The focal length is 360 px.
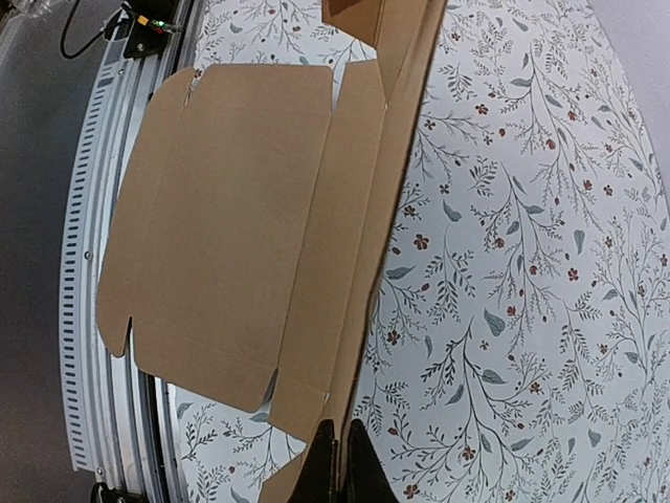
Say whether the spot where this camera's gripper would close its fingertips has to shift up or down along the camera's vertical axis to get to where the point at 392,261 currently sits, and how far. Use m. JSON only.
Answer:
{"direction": "up", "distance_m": 0.040}

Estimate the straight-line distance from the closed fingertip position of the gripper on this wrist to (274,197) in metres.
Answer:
0.282

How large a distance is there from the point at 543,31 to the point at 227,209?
0.555 m

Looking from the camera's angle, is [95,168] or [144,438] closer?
[144,438]

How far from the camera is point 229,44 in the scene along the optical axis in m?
0.428

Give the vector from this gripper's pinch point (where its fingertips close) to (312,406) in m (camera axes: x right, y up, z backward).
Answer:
(-0.024, -0.094, -0.220)

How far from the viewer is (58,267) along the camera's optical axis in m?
0.370

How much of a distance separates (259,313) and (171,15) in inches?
18.84

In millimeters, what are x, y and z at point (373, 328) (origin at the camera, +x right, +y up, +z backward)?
(38, -81, -360)

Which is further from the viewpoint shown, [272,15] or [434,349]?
[272,15]

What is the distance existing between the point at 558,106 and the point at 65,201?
698 mm

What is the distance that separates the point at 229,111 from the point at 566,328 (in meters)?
0.464

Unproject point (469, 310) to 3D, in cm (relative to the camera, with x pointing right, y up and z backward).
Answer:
(14.3, -6.6, -36.3)

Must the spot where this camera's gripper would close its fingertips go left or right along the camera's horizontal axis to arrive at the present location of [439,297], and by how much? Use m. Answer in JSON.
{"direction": "right", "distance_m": 0.107}

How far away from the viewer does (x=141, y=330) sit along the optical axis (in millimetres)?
352

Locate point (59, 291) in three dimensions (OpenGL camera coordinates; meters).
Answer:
(-0.360, -0.055, -0.365)

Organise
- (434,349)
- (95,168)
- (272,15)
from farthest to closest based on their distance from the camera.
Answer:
(272,15) → (95,168) → (434,349)

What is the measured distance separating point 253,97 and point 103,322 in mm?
314

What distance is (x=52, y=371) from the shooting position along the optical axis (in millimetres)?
345

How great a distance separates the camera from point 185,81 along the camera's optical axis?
0.384 metres

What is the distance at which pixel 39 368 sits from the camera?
346mm

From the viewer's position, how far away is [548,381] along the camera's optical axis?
34.7 centimetres

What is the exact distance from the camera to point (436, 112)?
40.7 centimetres

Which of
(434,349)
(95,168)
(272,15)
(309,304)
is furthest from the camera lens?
(272,15)

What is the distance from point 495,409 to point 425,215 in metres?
0.232

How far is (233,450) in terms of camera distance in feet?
1.103
